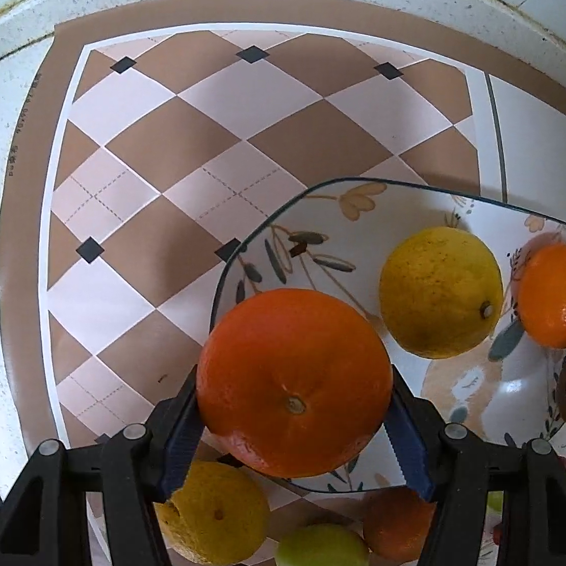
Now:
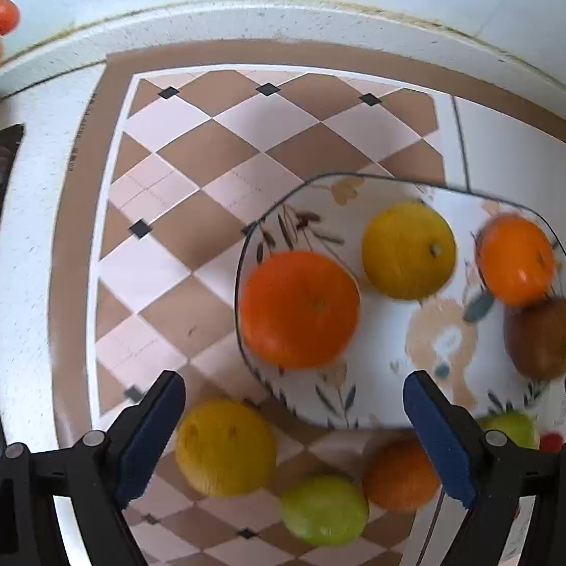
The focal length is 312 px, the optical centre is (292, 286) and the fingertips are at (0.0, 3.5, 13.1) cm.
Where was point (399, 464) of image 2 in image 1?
[399, 508]
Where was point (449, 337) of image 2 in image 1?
[471, 379]
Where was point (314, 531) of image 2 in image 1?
out of view
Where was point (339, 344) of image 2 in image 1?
[347, 412]
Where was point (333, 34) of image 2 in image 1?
out of view
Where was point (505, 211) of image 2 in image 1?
[549, 230]
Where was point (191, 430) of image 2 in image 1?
[167, 507]
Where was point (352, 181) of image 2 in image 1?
[367, 189]
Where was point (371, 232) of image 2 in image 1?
[396, 269]
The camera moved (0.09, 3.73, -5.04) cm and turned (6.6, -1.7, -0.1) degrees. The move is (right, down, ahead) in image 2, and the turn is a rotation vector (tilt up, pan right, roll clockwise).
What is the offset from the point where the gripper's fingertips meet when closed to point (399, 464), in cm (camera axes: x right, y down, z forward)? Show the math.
In image 1: (399, 508)
Lens distortion: too large to triangulate
Depth by eye ≈ 16.1 cm
Right of the camera ≈ 6.5 cm
Down from the camera ≈ 10.9 cm
From the fingertips = (right, down, depth) - fingertips = (6.5, 10.9, 16.1) - (0.0, 3.5, 13.1) = (6.5, 7.4, 3.0) cm
Is that point where the fingertips would close? no
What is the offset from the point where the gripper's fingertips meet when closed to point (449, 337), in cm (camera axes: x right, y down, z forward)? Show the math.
In image 1: (471, 379)
Lens distortion: too large to triangulate
Depth by eye ≈ 20.0 cm
Right of the camera ≈ 11.2 cm
Down from the camera ≈ 3.6 cm
From the fingertips = (right, down, depth) - fingertips = (11.2, 3.6, 20.0) - (0.0, 3.5, 13.1) = (11.2, 0.1, 6.9) cm
Is that point where the fingertips would close? no
